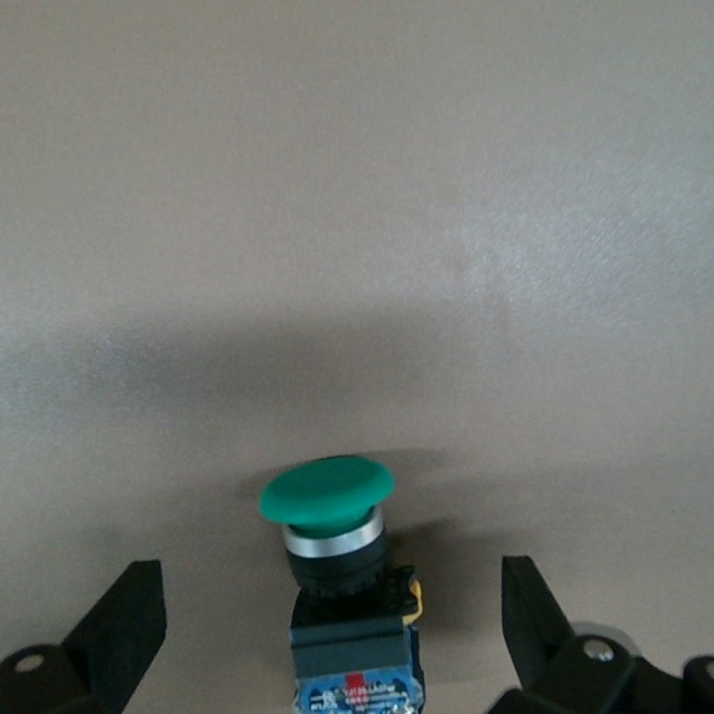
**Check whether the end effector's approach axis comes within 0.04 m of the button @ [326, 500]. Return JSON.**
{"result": true}

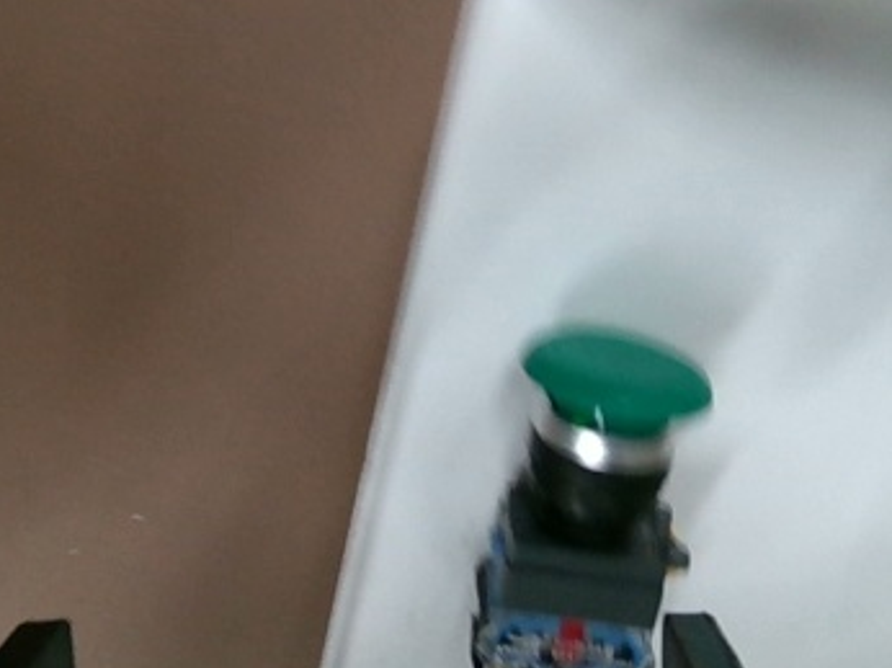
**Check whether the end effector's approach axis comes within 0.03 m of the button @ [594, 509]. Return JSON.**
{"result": false}

